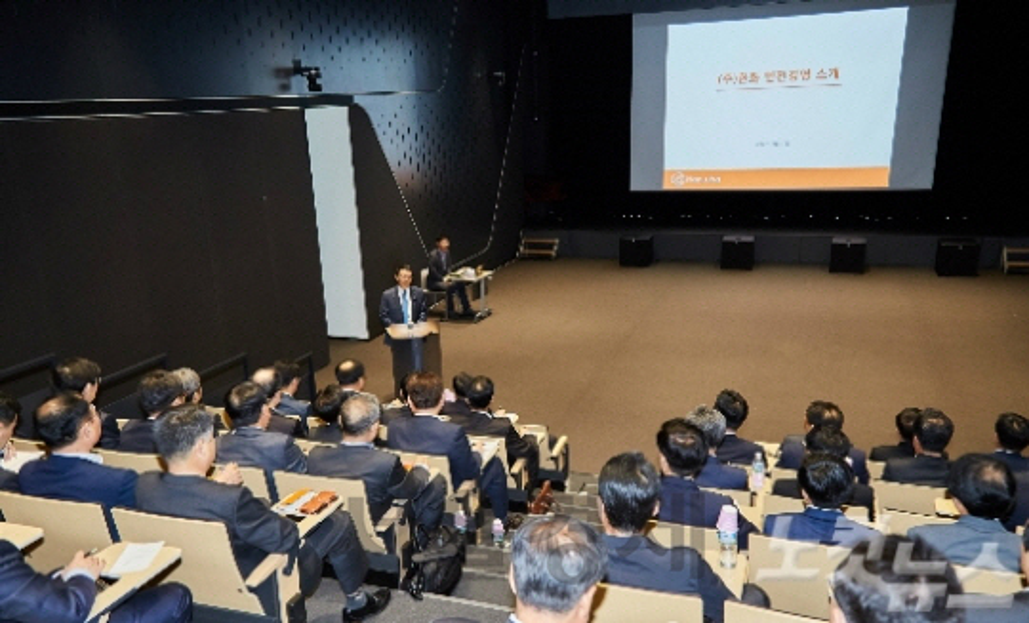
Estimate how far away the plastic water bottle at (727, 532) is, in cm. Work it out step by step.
Endpoints: (728, 504), (726, 568)
Actual size ≈ 27.0 cm
Size in the image = √((728 - 726)² + (568 - 504)²) = 64 px
Focal length ≈ 750 px
Distance = focal length · actual size / size in the image = 750 · 27.0 / 64 = 316.4 cm
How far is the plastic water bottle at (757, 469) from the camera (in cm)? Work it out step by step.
Endpoints: (761, 451), (755, 491)
Actual size ≈ 23.2 cm
Size in the image = √((761 - 755)² + (491 - 451)²) = 40 px
Distance = focal length · actual size / size in the image = 750 · 23.2 / 40 = 435.0 cm
